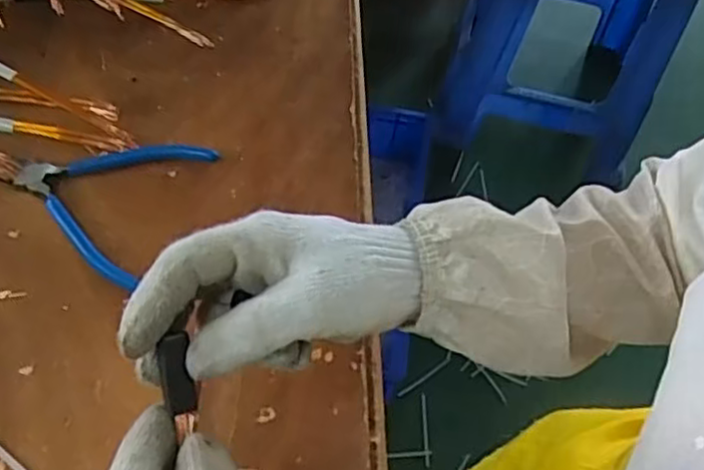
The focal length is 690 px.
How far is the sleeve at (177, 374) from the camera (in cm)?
29.9
